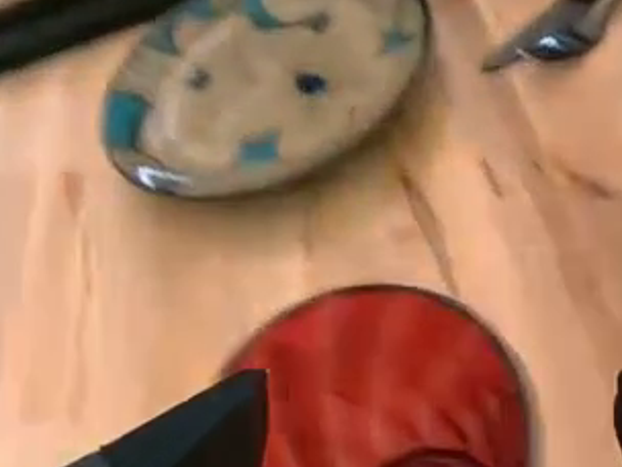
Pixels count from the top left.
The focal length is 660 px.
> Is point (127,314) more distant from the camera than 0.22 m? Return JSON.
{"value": true}
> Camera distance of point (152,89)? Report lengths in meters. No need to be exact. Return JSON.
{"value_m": 0.47}
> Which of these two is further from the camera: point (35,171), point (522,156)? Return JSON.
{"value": "point (35,171)"}
